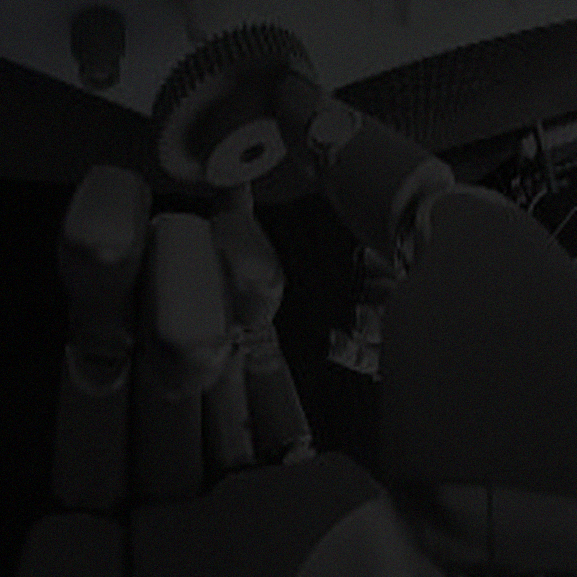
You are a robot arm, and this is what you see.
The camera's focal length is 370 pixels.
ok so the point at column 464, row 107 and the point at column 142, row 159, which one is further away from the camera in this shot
The point at column 464, row 107 lies farther out.
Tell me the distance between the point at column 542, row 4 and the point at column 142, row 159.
Looks like 12.1 inches.
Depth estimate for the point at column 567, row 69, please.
Estimated at 10.8 inches.
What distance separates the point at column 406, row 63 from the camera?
9.0 inches, roughly.
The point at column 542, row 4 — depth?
It's about 6.3 inches away.
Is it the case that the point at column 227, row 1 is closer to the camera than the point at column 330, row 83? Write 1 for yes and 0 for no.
1
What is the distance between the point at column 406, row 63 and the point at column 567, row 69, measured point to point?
Straight line: 8.2 inches.
